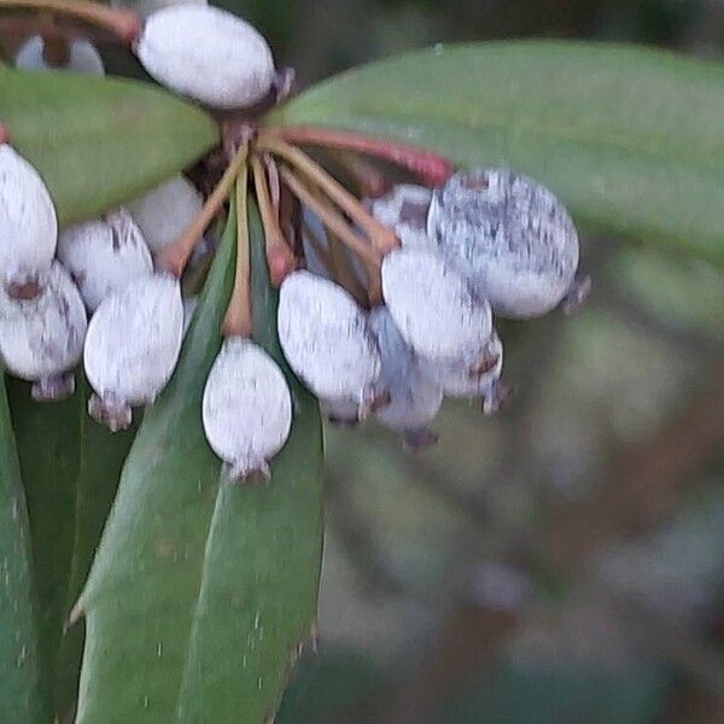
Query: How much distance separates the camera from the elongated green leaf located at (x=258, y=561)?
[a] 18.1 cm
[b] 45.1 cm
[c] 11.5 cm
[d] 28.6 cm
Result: c
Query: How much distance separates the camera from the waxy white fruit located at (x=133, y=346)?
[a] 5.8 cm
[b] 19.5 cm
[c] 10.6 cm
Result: c
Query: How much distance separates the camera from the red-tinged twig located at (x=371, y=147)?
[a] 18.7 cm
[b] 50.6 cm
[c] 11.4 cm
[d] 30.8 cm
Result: c
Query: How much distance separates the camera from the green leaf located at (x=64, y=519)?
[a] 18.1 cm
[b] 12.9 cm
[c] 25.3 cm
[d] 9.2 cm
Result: b
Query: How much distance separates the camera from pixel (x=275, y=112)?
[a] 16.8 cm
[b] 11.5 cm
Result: b
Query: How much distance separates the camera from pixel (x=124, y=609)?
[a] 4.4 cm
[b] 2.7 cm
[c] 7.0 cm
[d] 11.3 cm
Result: d
